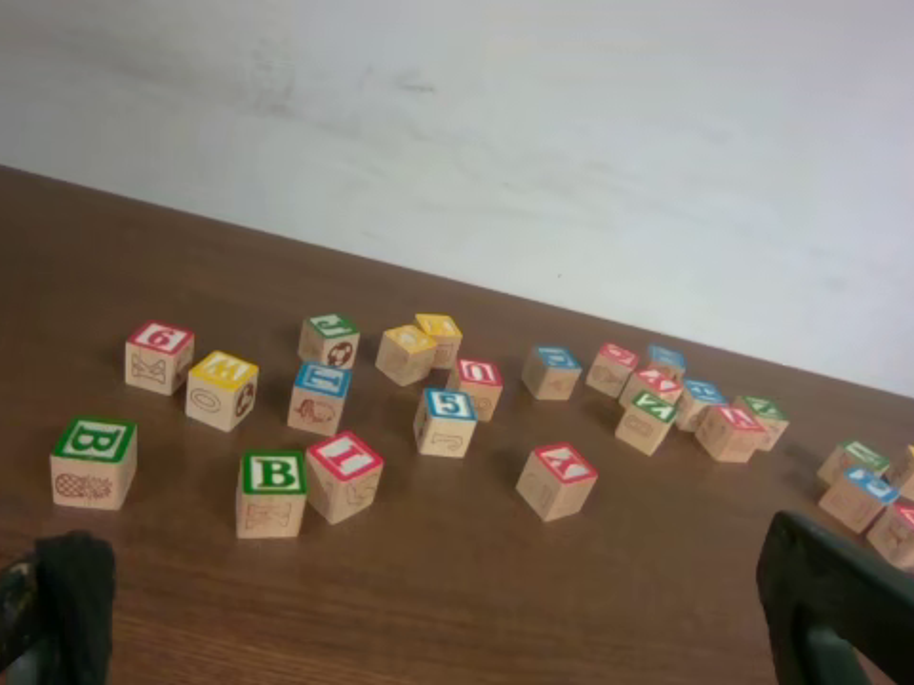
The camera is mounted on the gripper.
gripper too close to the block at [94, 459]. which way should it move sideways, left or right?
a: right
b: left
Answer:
a
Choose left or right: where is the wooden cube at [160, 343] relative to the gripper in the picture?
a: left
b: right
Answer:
a
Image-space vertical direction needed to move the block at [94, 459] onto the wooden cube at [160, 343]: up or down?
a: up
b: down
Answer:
a
